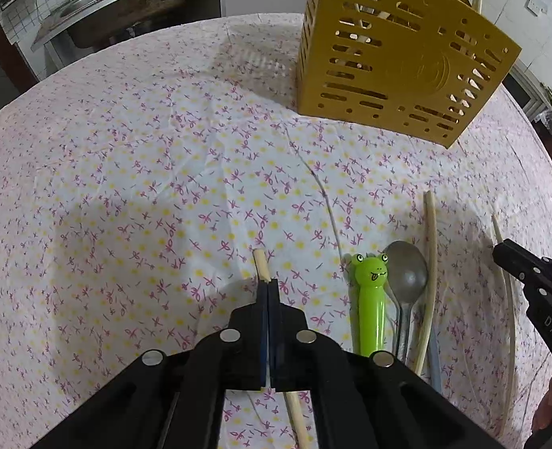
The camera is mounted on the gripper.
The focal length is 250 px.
### Say the depth of the spot at pixel [236, 76].
A: 2.2in B: 7.4in C: 3.3in D: 5.0in
B

### how far is it the spot at pixel [132, 166] to the spot at pixel [453, 97]
A: 9.8in B: 4.9in
A

### I want to know how far the spot at pixel [335, 284] is from the spot at pixel [108, 233].
A: 5.7in B: 8.2in C: 11.8in D: 17.0in
A

### What is the distance between the camera and the spot at pixel [318, 389]?
A: 1.2in B: 4.0in C: 2.2in
C

### Estimate the distance from the camera to the spot at pixel [108, 233].
A: 5.2in B: 1.5in C: 9.7in D: 2.7in
A

### does the spot at pixel [453, 97] sit further than 9in away from the lens
A: No B: Yes
A

### how far away is the spot at pixel [335, 284] from the camera in this shot
A: 8.6in B: 3.3in C: 2.0in D: 5.3in
D

